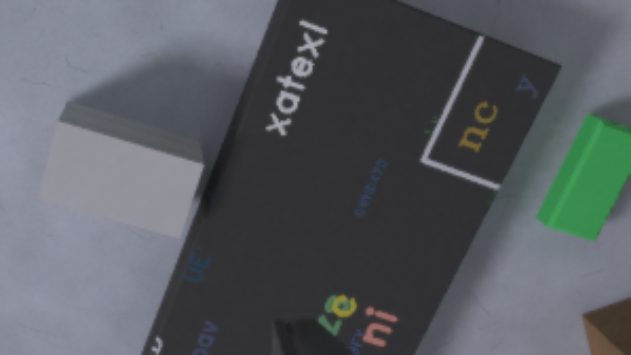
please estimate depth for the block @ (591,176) I'd estimate 317 mm.
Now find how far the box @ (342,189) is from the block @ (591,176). Estimated: 91 mm.
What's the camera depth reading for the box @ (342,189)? Somewhere near 292 mm.
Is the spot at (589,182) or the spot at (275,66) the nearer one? The spot at (275,66) is closer.
